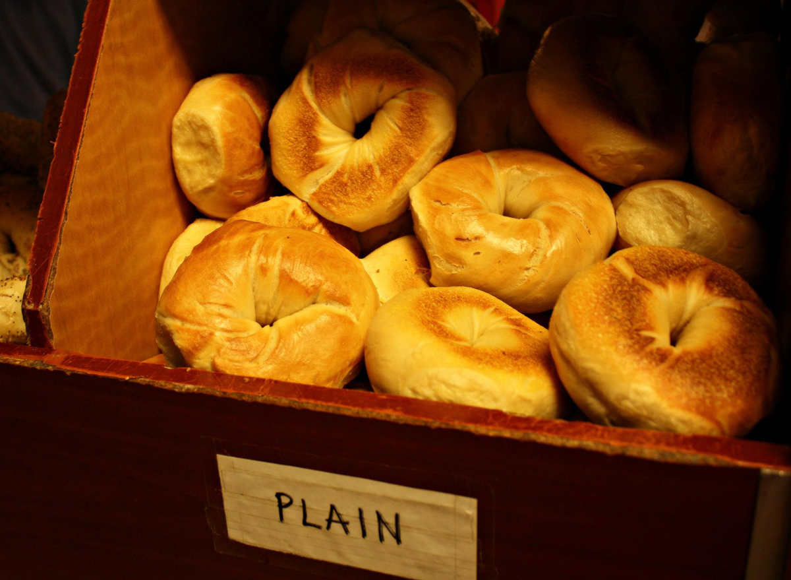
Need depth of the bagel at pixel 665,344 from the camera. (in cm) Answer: Around 37.8 centimetres.
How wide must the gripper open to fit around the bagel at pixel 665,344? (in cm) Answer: Around 10.8 centimetres.
